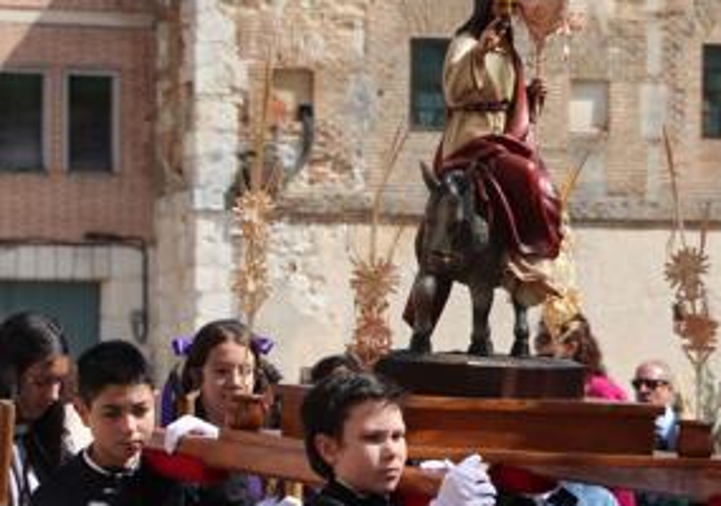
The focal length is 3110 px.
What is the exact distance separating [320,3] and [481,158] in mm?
29218

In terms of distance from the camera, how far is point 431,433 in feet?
27.8

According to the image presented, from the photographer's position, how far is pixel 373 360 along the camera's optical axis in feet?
33.4

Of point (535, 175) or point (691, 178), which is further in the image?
point (691, 178)

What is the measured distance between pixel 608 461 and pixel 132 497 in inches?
62.0

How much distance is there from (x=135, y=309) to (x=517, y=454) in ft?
101

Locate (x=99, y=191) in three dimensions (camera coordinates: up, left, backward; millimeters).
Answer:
(776, 3263, -38936)

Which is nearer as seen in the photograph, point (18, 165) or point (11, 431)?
point (11, 431)

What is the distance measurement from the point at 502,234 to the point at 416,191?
29.3m

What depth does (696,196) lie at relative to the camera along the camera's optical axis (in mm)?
39530

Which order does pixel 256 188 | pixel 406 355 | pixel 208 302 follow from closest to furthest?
pixel 406 355
pixel 256 188
pixel 208 302

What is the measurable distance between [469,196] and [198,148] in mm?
28502

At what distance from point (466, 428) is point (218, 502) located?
2.78 ft

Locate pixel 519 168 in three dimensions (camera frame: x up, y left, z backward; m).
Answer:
(0.25, -0.47, -9.24)

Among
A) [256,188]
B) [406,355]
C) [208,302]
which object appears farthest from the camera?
[208,302]

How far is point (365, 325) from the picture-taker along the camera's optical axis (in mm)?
10450

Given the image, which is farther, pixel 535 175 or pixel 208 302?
pixel 208 302

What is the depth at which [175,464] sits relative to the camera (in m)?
8.91

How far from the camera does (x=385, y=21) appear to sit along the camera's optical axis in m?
38.6

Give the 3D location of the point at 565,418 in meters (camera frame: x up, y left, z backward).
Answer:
(-0.45, -0.56, -8.50)

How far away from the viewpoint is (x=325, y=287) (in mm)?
38378

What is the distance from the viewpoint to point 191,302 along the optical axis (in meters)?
37.6

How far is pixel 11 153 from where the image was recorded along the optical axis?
38.6 metres
